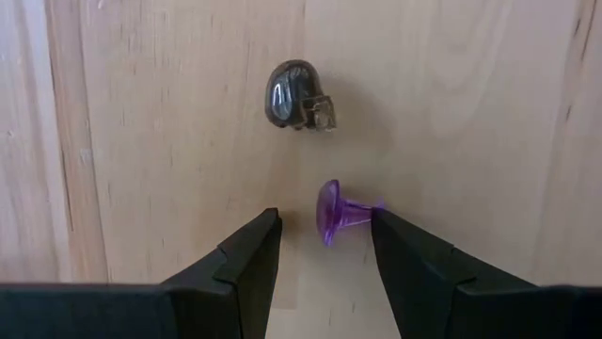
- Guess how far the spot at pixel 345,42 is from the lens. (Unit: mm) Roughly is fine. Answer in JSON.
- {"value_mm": 99}
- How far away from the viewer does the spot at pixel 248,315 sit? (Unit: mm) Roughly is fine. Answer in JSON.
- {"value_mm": 63}
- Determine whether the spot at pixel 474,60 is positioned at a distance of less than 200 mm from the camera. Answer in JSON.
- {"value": true}
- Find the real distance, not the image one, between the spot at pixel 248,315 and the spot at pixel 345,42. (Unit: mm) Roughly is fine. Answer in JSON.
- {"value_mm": 84}
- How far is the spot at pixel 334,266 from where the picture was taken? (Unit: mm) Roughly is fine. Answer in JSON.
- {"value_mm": 112}
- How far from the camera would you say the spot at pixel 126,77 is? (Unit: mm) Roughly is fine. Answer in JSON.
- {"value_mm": 102}
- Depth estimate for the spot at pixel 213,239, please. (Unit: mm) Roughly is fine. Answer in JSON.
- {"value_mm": 111}
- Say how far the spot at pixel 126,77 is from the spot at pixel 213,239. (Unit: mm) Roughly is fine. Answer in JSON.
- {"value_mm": 63}
